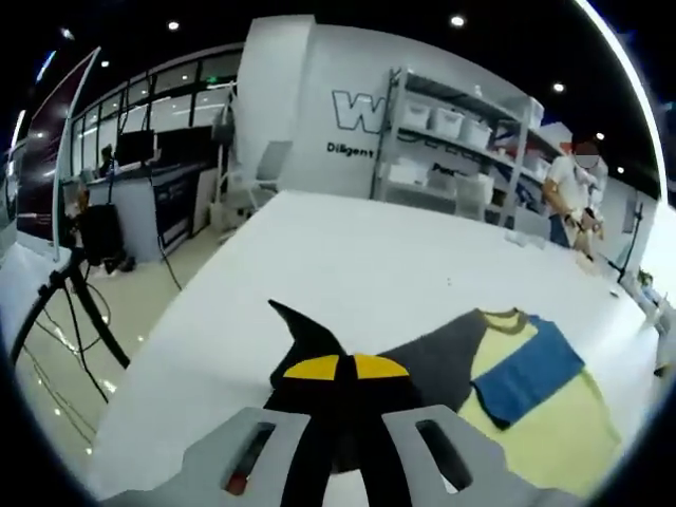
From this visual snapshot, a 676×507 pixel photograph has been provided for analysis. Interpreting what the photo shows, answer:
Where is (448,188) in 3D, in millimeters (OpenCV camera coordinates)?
(1317, -806, 2507)

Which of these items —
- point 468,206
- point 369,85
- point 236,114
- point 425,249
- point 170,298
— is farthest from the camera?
point 369,85

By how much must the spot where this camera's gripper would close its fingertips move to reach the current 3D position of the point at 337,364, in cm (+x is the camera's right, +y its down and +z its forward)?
(0.0, 0.0, -3.2)

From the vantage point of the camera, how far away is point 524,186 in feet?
8.025

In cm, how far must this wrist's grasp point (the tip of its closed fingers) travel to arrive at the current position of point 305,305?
20.5

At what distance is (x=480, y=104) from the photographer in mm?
1649

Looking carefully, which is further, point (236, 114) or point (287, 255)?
point (236, 114)

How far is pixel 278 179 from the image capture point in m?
1.736

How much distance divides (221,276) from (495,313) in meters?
0.505

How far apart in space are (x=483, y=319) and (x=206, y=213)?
2466 mm

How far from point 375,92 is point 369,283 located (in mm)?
2482

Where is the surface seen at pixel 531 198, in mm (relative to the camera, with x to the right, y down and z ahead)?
(2934, -854, 2484)

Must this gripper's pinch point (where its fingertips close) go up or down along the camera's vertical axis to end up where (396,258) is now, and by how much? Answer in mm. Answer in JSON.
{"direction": "up", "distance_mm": 39}

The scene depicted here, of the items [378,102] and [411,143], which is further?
[411,143]

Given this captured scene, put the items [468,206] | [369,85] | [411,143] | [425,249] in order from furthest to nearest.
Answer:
[411,143] > [369,85] > [468,206] > [425,249]

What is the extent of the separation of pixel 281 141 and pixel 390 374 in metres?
2.301

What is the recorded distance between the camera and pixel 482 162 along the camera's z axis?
93.94 inches

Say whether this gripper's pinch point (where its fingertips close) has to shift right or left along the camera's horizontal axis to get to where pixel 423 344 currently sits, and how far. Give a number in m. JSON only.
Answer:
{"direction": "right", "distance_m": 0.110}

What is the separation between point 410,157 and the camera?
7.831 ft

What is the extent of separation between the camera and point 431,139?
2.283 meters

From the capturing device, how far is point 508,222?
2198 millimetres

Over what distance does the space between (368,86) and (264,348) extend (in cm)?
265.7

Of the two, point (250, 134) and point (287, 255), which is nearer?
point (287, 255)

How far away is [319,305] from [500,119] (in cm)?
300.9

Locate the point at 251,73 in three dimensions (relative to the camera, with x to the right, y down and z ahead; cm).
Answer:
(-93.0, -183.5, 159.9)

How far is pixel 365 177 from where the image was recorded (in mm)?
2476

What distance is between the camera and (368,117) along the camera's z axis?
85.22 inches
